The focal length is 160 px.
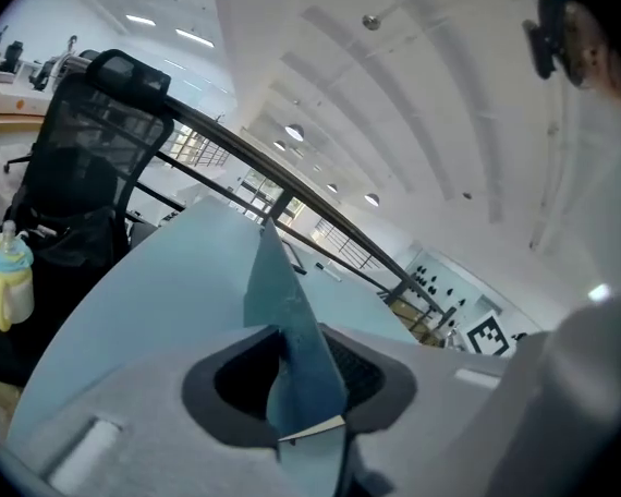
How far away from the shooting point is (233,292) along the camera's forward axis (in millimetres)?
255

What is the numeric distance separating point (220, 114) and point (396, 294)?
5436 mm

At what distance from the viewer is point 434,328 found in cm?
167.0

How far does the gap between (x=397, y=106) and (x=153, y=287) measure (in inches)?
163.99

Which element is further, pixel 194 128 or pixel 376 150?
pixel 376 150

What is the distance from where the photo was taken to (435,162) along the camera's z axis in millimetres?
3124

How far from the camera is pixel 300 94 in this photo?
131.55 inches

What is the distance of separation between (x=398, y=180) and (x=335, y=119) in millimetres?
2636

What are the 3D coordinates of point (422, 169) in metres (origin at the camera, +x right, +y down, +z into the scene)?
(2.932, -2.026, 3.609)

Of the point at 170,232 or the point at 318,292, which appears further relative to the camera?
the point at 318,292

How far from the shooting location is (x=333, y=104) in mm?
3242

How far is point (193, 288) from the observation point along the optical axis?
0.20 meters

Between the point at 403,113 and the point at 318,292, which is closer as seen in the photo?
the point at 318,292

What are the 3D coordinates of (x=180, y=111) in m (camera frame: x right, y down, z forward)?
(-0.504, -0.543, 0.413)

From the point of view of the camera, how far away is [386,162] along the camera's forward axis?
14.087 feet

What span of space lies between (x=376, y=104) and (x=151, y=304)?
432.7 cm

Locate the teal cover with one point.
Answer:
[294,330]

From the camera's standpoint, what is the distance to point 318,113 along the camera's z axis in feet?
12.51
